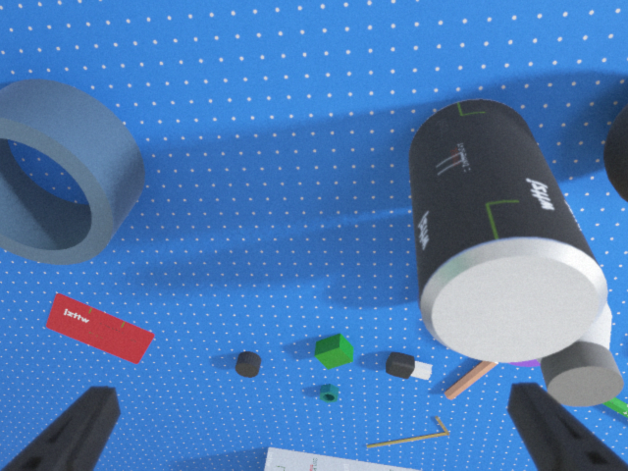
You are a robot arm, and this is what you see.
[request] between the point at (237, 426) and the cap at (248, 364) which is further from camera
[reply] The point at (237, 426), by depth.
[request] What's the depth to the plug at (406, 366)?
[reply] The camera is 38.2 cm from the plug at (406, 366).
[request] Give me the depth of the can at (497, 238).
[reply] It's about 16.5 cm away.
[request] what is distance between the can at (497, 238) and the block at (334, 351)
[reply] That's roughly 23.6 cm.
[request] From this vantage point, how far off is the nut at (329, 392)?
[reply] 42.5 cm, roughly.
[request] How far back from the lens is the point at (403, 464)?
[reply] The camera is 50.8 cm from the point at (403, 464).
